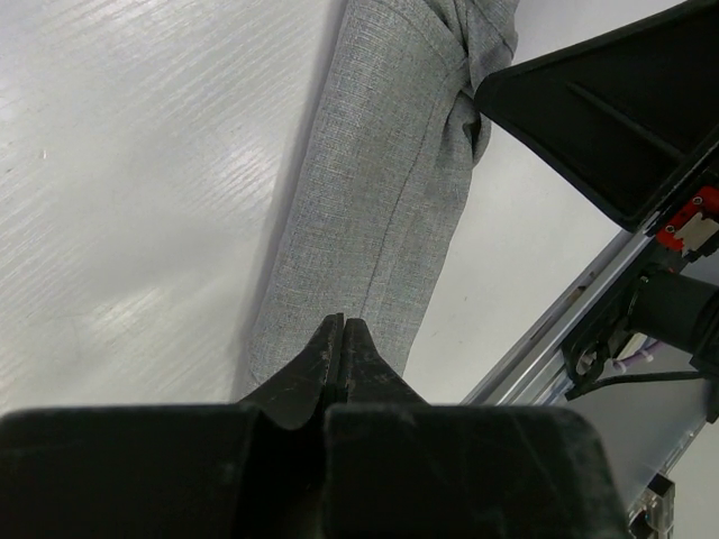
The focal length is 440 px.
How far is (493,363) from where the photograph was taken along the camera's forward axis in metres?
0.327

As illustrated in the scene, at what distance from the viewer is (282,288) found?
0.193m

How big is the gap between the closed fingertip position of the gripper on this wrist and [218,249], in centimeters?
6.7

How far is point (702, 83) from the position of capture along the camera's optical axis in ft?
0.403

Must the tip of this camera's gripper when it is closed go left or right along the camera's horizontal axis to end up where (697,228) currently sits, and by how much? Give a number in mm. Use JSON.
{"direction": "right", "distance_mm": 98}

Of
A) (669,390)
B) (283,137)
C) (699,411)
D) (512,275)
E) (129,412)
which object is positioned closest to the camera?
(129,412)

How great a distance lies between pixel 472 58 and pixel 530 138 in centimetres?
5.6

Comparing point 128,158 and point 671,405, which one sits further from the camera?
point 671,405

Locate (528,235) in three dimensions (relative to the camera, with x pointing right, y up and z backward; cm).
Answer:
(11.2, 2.7, -29.6)

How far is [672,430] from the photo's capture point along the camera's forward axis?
0.669m

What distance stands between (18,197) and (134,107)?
46 mm

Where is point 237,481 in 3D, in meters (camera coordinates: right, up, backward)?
(-0.010, -0.016, -0.035)

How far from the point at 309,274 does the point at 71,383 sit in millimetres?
101

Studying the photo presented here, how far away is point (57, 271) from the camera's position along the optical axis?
15.1 centimetres

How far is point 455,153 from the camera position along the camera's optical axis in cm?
20.6

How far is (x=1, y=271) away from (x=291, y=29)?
132 mm

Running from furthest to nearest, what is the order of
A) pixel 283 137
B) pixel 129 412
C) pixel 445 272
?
pixel 445 272 → pixel 283 137 → pixel 129 412

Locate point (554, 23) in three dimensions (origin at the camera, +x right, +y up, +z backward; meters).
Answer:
(0.106, 0.141, -0.242)

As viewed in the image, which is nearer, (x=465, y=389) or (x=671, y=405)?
(x=465, y=389)

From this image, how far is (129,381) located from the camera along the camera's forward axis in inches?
7.00

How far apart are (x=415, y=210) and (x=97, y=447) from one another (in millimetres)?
188

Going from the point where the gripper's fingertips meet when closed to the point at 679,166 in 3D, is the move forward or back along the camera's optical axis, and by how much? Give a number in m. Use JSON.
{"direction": "back", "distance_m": 0.025}

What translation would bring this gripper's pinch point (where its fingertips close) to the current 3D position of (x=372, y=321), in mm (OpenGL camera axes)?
(11, -7, -71)

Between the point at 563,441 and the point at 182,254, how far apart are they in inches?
6.53

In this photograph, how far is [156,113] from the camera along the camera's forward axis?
0.151 m

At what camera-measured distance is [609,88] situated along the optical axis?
5.43 inches

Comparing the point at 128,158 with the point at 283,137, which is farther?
the point at 283,137
